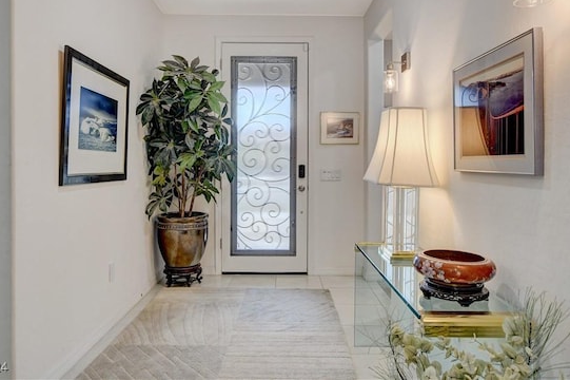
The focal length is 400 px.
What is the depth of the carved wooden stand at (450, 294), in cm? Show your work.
Edge pixels: (420, 289), (489, 295)
Actual size ≈ 24.3 cm
Apparent size = sqrt((489 - 420)^2 + (295 - 289)^2) = 69 px
Distance = focal length * actual size / apparent size = 400 * 24.3 / 69 = 140.9 cm
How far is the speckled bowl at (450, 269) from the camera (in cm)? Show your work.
Edge pixels: (413, 263), (496, 270)
Actual size ≈ 28.9 cm
Apparent size = sqrt((496 - 413)^2 + (270 - 263)^2) = 83 px
Distance = focal length * actual size / apparent size = 400 * 28.9 / 83 = 139.3 cm
